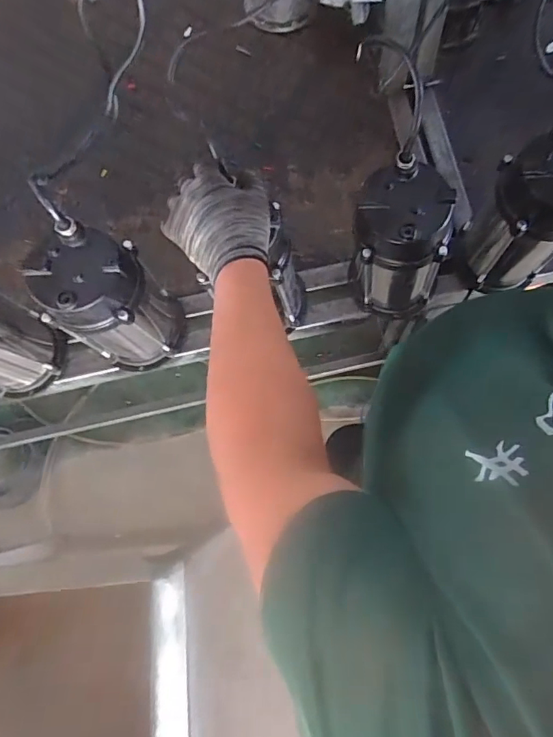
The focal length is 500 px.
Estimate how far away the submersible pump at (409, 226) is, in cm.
71.9
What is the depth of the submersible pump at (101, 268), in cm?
69.0
